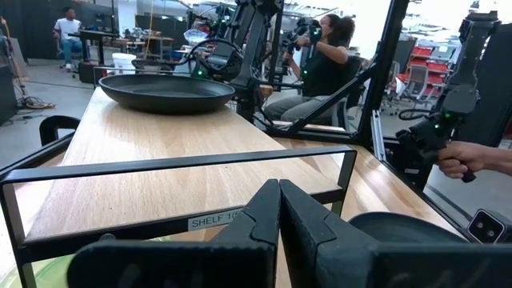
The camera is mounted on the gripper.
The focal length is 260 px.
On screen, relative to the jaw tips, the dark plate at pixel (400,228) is lower.
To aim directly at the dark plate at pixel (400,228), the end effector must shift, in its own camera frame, down.
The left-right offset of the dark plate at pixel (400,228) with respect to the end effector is 20.6 cm to the right.
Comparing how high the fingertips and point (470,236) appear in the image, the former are higher.
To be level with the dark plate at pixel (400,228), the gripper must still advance 23.0 cm.
